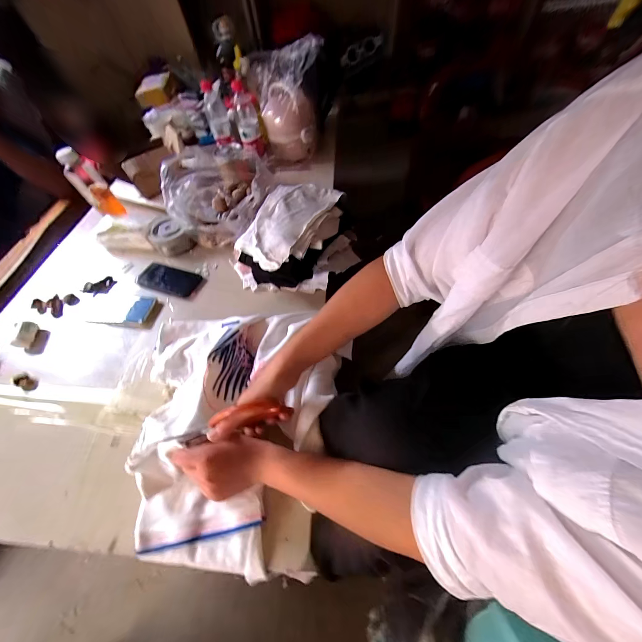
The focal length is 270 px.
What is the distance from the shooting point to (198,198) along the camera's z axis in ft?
2.546

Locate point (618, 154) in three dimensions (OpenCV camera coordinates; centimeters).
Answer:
(19.2, -10.8, 17.4)

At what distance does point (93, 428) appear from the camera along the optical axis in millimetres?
470

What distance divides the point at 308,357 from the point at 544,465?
0.256 metres

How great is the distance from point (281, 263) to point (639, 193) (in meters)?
0.455

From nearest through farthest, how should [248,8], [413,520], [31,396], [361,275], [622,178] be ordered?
1. [622,178]
2. [413,520]
3. [361,275]
4. [31,396]
5. [248,8]

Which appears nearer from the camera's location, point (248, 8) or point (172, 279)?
point (172, 279)

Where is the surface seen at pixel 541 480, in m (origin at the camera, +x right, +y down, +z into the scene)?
(0.159, 0.115, 0.194)

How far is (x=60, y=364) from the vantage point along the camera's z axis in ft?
1.778

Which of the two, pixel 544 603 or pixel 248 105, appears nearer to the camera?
pixel 544 603

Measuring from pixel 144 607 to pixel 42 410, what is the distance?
54.9 centimetres

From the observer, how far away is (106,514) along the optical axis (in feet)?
1.315

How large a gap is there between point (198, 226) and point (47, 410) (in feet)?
1.492

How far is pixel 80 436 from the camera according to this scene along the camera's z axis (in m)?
0.464

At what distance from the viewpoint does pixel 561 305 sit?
22.2 centimetres

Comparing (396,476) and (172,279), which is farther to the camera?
(172,279)

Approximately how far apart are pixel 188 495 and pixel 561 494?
0.440 meters

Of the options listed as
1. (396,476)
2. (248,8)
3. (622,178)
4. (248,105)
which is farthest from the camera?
(248,8)

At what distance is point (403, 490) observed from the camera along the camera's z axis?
0.307 m

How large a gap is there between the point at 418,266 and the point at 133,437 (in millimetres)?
520

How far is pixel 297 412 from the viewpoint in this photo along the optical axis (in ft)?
1.395

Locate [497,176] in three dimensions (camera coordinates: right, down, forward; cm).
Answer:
(15.9, -13.1, 24.4)

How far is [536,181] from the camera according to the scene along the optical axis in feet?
0.707
